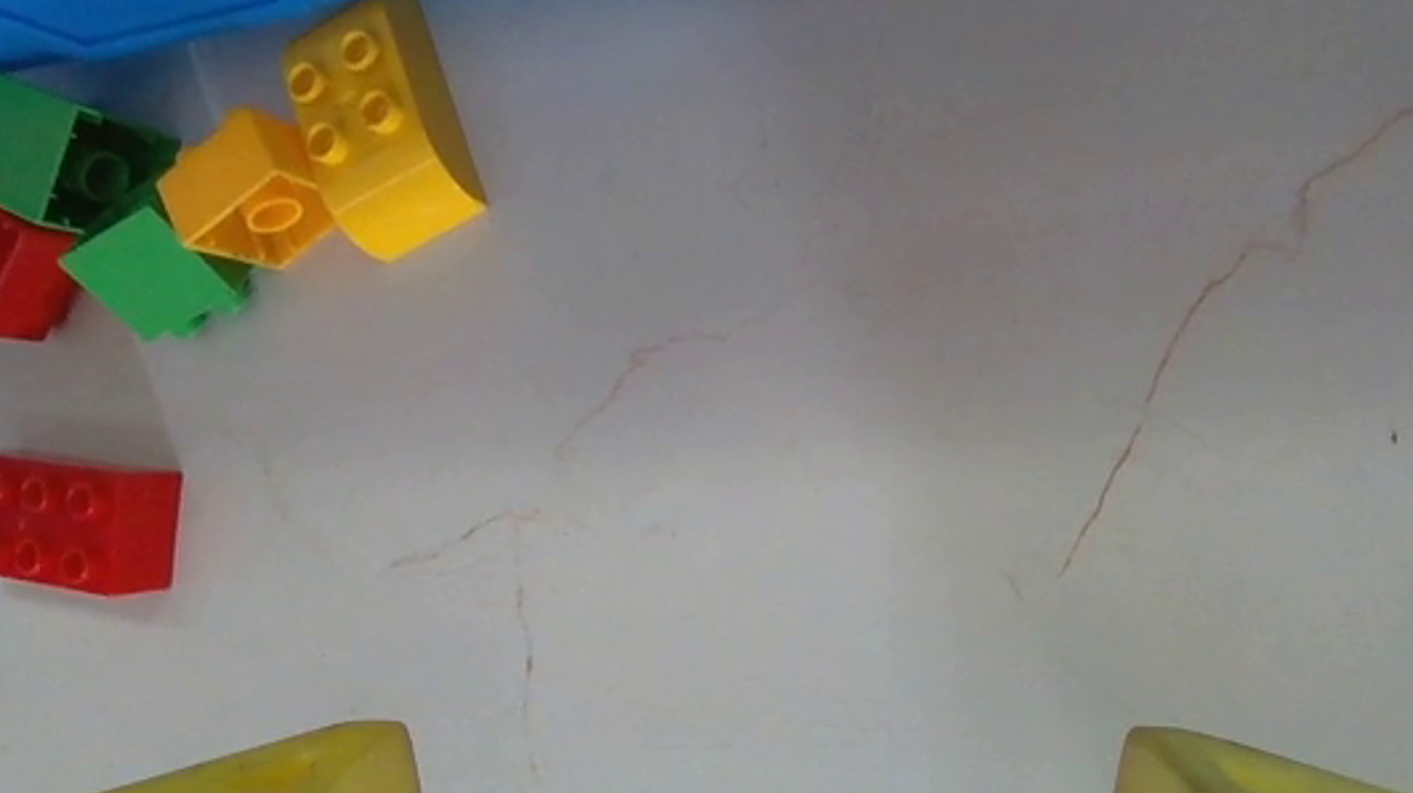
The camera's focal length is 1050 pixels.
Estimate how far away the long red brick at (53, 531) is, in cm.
26.5
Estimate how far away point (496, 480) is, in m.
0.248
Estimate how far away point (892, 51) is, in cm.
22.4
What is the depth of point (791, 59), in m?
0.231
